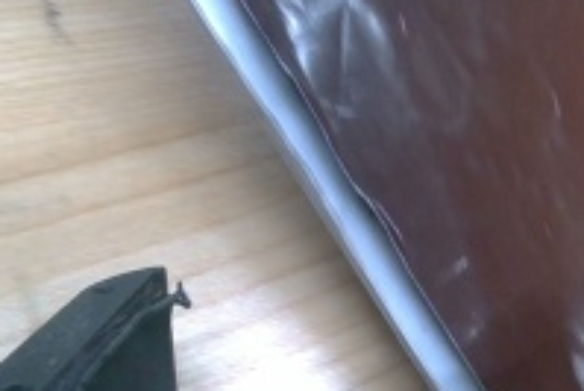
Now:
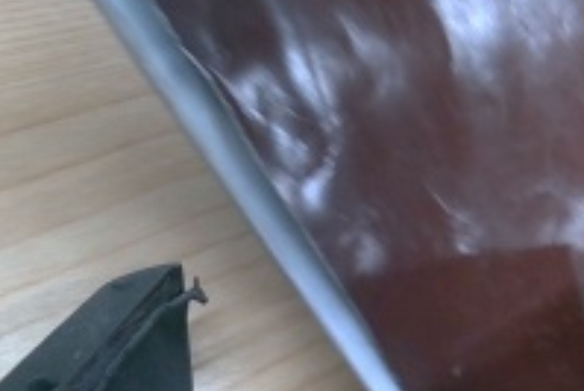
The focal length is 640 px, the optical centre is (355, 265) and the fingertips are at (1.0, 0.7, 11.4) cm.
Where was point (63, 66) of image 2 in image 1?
[217, 81]
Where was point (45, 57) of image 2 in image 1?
[202, 73]
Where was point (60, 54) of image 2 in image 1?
[214, 71]
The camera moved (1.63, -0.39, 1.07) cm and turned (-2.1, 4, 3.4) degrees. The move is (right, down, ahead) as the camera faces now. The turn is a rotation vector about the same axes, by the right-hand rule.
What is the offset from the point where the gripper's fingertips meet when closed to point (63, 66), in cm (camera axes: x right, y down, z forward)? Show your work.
Match in image 1: (217, 81)
Lens distortion: small
With the camera's turn undone = (217, 81) rotated by (2.1, -4, -3.4) degrees = (156, 62)
Shift in x = 156 − 63 = 93 px
Pixels from centre = 156 − 355 = -199 px
Depth = (focal length × move right − pixels from centre × move ahead) / shift = (640 × 1.63 − (-199) × 1.07) / 93 = (1043.2 − (-212.93)) / 93 = 1256.13 / 93 = 13.5 cm
Right of the camera = (x − centre x) × depth / focal length = (63 − 355) × 13.5 / 640 = -6.2 cm
Down from the camera = (y − centre y) × depth / focal length = (66 − 265) × 13.5 / 640 = -4.2 cm
Offset = (right, down, depth) − fingertips = (-6.2, -4.2, 13.5) − (1.0, 0.7, 11.4) = (-7.2, -4.9, 2.1) cm
Between the fingers? no
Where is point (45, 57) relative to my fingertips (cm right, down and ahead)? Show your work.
Match in image 1: (202, 73)
Lens distortion: small
With the camera's turn undone = (202, 73) rotated by (2.1, -4, -3.4) degrees = (140, 54)
Shift in x = 140 − 45 = 95 px
Pixels from centre = 140 − 355 = -215 px
Depth = (focal length × move right − pixels from centre × move ahead) / shift = (640 × 1.63 − (-215) × 1.07) / 95 = (1043.2 − (-230.05)) / 95 = 1273.25 / 95 = 13.4 cm
Right of the camera = (x − centre x) × depth / focal length = (45 − 355) × 13.4 / 640 = -6.5 cm
Down from the camera = (y − centre y) × depth / focal length = (57 − 265) × 13.4 / 640 = -4.4 cm
Offset = (right, down, depth) − fingertips = (-6.5, -4.4, 13.4) − (1.0, 0.7, 11.4) = (-7.5, -5.1, 2.0) cm
Between the fingers? no
